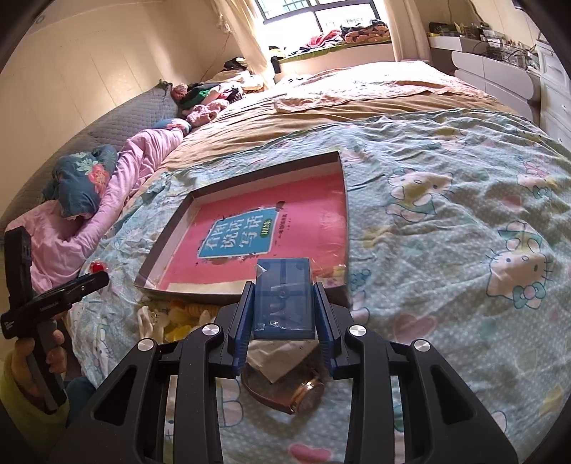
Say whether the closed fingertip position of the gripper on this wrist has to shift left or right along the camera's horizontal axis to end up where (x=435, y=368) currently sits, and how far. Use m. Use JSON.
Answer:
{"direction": "right", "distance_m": 0.048}

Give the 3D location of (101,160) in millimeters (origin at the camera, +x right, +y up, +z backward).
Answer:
(-752, 306, -634)

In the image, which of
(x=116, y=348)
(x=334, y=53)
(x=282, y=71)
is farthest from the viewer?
(x=282, y=71)

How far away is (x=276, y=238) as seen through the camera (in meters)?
0.279

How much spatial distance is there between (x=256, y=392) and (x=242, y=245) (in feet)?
0.622

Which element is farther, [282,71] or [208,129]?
[282,71]

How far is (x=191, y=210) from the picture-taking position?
1.359 feet

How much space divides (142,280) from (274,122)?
624mm

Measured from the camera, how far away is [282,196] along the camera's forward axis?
0.343 m

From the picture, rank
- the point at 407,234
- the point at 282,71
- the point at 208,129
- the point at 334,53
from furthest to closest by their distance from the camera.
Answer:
the point at 282,71 > the point at 334,53 > the point at 208,129 > the point at 407,234

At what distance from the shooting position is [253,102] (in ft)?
4.006

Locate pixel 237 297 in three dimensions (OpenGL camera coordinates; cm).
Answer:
(-4.3, -5.9, -19.8)

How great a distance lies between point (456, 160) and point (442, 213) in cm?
12.6

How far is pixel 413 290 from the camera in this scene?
16.5cm

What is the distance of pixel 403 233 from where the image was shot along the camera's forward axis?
0.685 feet

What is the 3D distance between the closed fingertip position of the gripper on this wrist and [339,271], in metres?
0.102

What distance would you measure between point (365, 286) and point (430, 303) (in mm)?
64

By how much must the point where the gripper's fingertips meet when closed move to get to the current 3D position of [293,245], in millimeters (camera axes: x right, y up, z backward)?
(11, 24, -132)

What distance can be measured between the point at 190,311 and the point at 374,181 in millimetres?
294

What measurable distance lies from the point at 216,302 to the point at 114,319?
246 millimetres

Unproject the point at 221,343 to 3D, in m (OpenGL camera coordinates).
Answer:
(-0.022, -0.040, -0.071)

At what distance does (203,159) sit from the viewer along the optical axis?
694 mm

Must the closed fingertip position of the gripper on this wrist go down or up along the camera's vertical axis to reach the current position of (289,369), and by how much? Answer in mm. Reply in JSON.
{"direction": "down", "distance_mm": 70}

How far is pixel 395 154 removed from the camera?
312 mm

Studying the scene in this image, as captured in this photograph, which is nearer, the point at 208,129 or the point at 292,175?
the point at 292,175

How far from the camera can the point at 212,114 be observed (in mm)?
1381

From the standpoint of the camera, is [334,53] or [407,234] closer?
[407,234]
